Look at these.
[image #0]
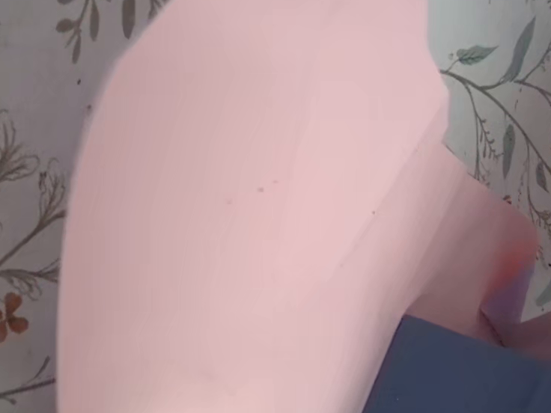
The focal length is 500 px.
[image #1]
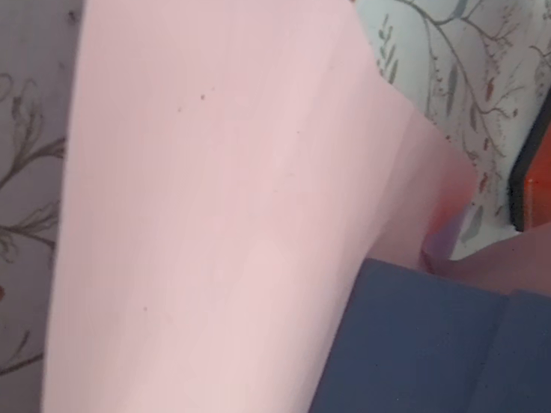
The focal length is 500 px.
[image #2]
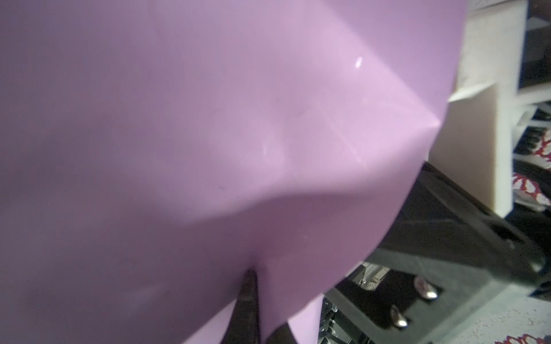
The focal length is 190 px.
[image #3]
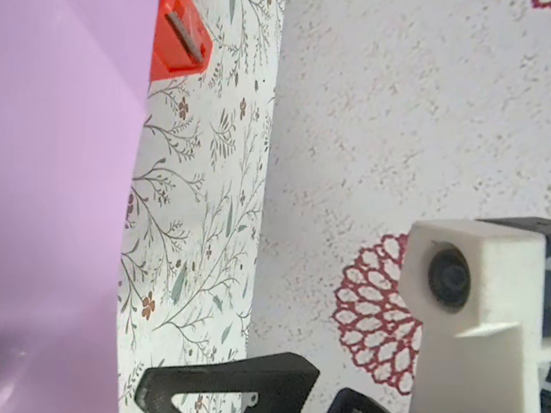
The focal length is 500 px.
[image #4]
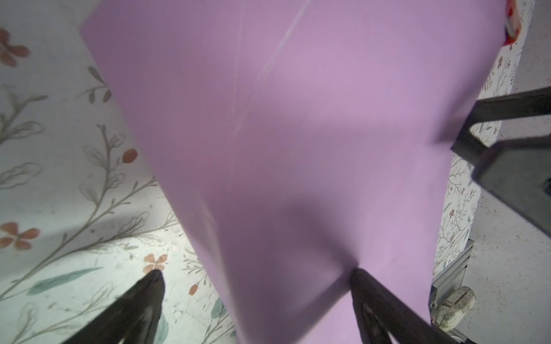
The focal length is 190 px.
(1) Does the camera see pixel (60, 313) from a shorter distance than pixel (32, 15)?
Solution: no
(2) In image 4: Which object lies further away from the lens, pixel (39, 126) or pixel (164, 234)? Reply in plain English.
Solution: Between pixel (39, 126) and pixel (164, 234), the one lying at greater depth is pixel (164, 234).
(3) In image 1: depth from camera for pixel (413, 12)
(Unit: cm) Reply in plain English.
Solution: Seen from the camera, pixel (413, 12) lies at a depth of 22.9 centimetres.
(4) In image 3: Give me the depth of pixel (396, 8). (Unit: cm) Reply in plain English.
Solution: The distance from the camera to pixel (396, 8) is 60.8 centimetres.
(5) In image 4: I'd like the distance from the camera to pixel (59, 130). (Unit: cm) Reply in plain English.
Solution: The range from the camera to pixel (59, 130) is 8.8 centimetres.
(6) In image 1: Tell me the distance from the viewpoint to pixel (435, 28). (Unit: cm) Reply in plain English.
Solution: The z-distance from the camera to pixel (435, 28) is 25.1 centimetres.
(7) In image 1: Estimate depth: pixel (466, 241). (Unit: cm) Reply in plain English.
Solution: The distance between the lens and pixel (466, 241) is 36.5 centimetres.
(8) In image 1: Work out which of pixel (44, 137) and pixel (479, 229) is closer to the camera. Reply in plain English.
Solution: Between pixel (44, 137) and pixel (479, 229), the one more in the foreground is pixel (44, 137).
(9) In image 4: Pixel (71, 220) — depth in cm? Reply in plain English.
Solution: The depth of pixel (71, 220) is 9.8 centimetres.
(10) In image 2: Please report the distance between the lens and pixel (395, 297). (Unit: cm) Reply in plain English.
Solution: The depth of pixel (395, 297) is 8.8 centimetres.
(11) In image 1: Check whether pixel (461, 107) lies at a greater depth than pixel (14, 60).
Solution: yes
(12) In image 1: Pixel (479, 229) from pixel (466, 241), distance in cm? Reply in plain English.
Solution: As the crow flies, pixel (479, 229) to pixel (466, 241) is 2.4 centimetres.
